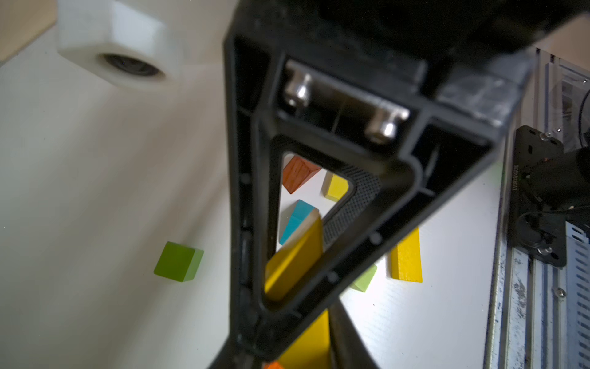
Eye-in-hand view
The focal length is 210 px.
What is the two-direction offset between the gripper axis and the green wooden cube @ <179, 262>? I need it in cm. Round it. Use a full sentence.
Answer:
To center the green wooden cube @ <179, 262> on the tool axis, the gripper moves 11 centimeters left and 7 centimeters down.
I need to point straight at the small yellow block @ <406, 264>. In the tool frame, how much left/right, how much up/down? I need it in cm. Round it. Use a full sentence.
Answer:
The in-plane displacement from the gripper axis to the small yellow block @ <406, 264> amounts to 13 centimeters right and 10 centimeters down.
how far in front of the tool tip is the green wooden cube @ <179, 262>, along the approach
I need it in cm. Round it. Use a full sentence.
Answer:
The forward distance from the fingertips along the gripper's axis to the green wooden cube @ <179, 262> is 9 centimeters.
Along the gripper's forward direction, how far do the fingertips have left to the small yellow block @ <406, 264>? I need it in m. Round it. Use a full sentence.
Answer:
The forward distance from the fingertips along the gripper's axis to the small yellow block @ <406, 264> is 0.11 meters.
